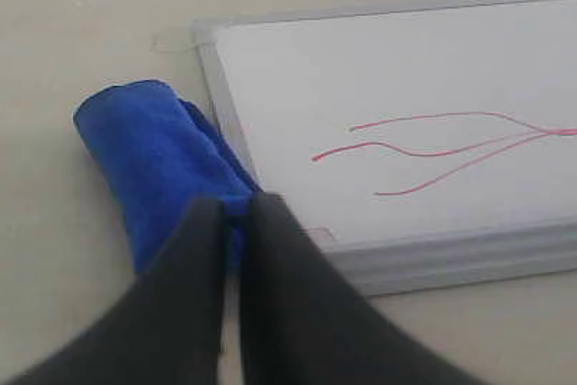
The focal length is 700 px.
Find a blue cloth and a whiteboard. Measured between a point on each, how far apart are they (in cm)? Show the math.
Blue cloth: at (159, 165), depth ≈ 37.6 cm
Whiteboard: at (454, 88), depth ≈ 51.1 cm
Difference across the image ≈ 20.3 cm
Depth difference = 51.1 − 37.6 = 13.5 cm
Distance = √(difference across the image² + depth difference²) = √(20.3² + 13.5²) = 24.4 cm
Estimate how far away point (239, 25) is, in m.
0.60
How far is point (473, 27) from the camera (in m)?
0.59
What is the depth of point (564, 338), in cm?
33.3
